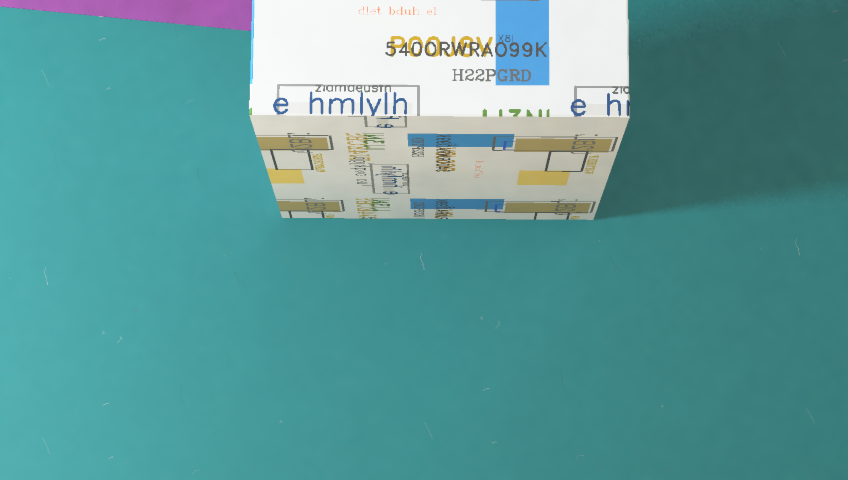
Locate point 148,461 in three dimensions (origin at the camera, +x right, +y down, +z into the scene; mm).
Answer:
(-150, 121, 1138)

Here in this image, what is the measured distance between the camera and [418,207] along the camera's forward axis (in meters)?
1.14

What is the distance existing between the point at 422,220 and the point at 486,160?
0.14 metres

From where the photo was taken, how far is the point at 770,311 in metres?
1.15

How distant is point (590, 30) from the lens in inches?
37.80

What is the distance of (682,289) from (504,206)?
0.367ft

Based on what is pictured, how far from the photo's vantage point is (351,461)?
3.733 ft

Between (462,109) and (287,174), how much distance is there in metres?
0.14

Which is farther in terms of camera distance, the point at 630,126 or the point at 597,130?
the point at 630,126

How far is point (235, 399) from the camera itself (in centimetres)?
114.5

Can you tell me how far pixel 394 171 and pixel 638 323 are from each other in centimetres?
18.3

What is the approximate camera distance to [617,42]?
959 millimetres

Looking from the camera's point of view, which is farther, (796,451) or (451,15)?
(796,451)

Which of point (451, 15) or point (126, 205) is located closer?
point (451, 15)

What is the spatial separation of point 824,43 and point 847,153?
6.5cm

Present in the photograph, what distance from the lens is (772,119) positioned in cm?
117.7

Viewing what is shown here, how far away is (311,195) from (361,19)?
0.561ft

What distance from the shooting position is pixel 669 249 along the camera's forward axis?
1.16m

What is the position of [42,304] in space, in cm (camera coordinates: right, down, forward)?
(-21.1, 3.6, 115.6)

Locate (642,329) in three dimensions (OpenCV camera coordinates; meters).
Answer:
(0.121, 0.049, 1.152)

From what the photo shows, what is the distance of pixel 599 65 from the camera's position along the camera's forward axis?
3.139ft
